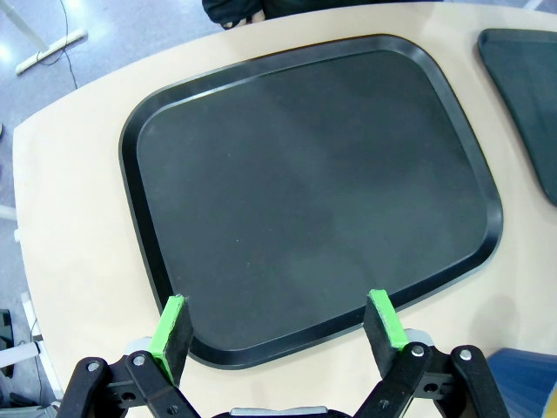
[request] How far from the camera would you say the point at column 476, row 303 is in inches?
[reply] 10.6 inches
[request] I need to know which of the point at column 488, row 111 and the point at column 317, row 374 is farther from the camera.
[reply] the point at column 488, row 111
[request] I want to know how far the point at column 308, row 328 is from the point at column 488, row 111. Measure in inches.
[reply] 12.6 inches
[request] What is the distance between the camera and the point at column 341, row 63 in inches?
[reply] 11.7 inches
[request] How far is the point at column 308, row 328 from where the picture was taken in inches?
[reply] 10.1 inches
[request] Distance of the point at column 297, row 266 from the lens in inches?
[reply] 10.4 inches
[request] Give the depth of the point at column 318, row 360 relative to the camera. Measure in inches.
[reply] 10.1 inches
